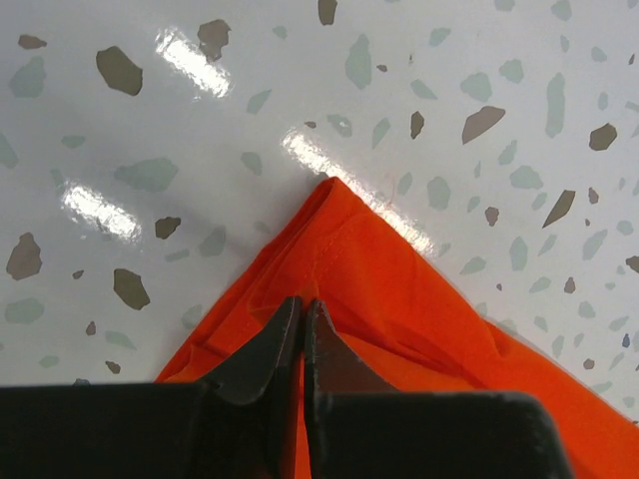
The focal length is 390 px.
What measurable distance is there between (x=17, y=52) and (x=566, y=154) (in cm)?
25.9

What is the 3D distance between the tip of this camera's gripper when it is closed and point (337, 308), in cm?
4.8

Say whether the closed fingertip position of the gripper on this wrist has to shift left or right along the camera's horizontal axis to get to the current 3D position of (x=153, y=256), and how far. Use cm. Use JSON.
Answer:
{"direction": "left", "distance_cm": 6.9}

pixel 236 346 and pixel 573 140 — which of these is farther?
pixel 573 140

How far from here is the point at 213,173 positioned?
171 mm

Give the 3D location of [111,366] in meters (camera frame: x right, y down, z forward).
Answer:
(-0.101, 0.058, 0.181)

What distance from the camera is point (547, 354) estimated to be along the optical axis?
0.818 ft

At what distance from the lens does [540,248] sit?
22.6 centimetres

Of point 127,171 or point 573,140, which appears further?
point 573,140

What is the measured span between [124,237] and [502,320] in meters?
0.211

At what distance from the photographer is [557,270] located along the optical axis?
0.767ft

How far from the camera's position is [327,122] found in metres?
0.178

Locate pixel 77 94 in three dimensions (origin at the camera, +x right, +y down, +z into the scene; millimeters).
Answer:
(-98, -58, 151)

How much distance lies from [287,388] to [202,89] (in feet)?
0.439

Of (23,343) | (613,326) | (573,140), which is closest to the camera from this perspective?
(23,343)

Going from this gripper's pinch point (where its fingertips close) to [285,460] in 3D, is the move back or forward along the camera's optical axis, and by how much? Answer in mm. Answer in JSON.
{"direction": "back", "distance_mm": 76}

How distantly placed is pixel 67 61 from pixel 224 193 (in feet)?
0.251

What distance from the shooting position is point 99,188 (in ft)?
0.530

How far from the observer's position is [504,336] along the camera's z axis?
0.231m

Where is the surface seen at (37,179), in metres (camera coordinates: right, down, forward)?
(-0.116, -0.026, 0.155)

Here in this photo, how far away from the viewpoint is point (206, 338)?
186 mm

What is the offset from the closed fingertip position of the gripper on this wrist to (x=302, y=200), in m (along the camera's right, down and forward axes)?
(-0.003, -0.045, 0.036)

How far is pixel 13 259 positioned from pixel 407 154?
181mm

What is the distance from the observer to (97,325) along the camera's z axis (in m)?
0.175

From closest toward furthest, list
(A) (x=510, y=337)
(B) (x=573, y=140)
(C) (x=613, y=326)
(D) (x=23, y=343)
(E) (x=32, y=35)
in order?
1. (E) (x=32, y=35)
2. (D) (x=23, y=343)
3. (B) (x=573, y=140)
4. (A) (x=510, y=337)
5. (C) (x=613, y=326)

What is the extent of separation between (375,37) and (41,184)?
6.10 inches
